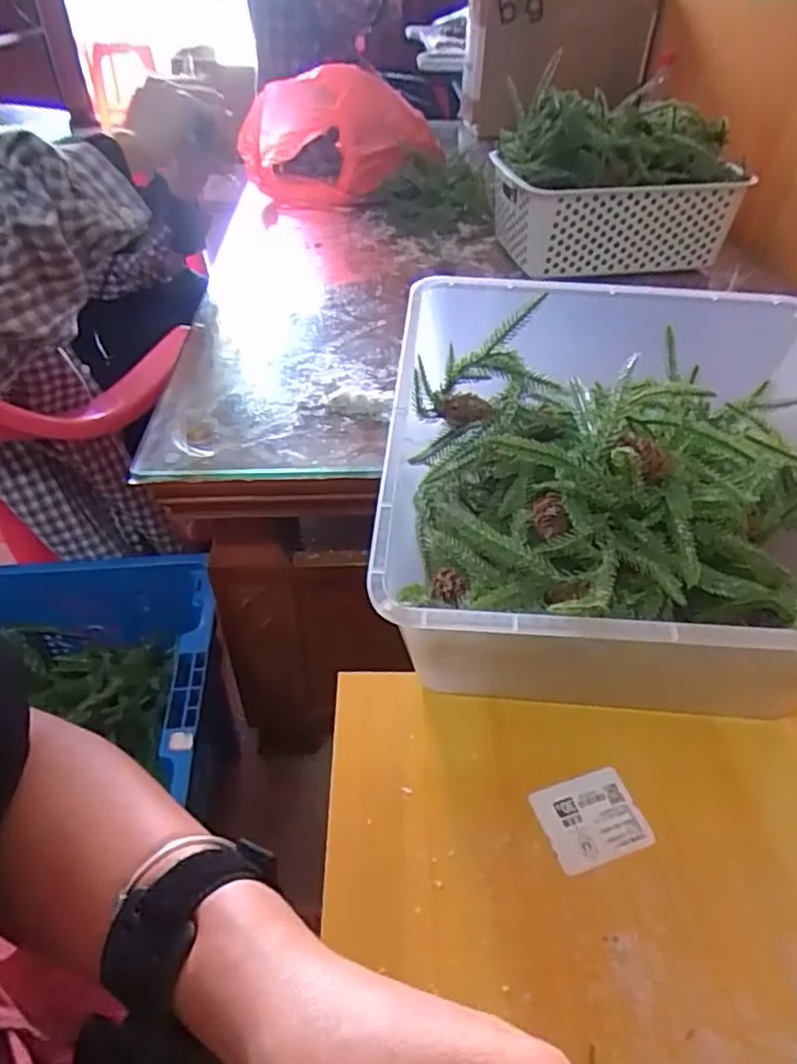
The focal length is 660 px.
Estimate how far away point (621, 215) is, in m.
0.841
